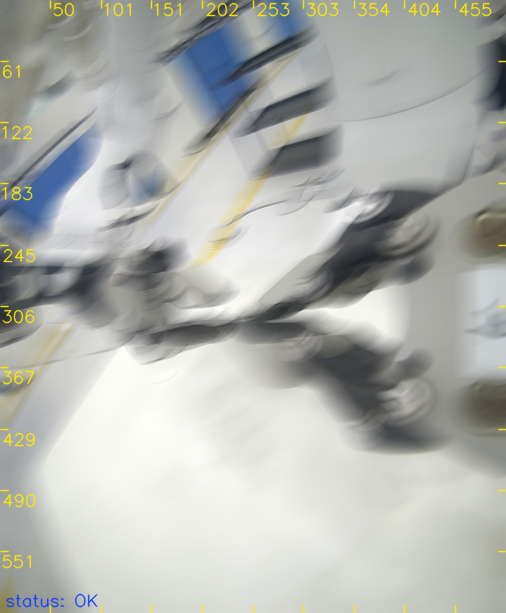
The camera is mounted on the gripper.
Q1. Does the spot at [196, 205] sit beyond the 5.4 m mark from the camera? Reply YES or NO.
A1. NO

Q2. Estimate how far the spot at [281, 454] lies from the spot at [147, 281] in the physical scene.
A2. That's roughly 0.233 m.

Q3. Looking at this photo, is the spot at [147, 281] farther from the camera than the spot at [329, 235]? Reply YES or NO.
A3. NO

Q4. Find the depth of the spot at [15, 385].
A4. Close to 2.152 m.

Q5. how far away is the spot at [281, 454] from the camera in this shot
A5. Around 0.258 m.

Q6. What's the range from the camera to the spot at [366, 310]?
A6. Roughly 0.309 m from the viewpoint.

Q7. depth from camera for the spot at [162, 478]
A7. Close to 0.307 m.

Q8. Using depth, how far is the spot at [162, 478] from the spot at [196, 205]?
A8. About 2.620 m apart.

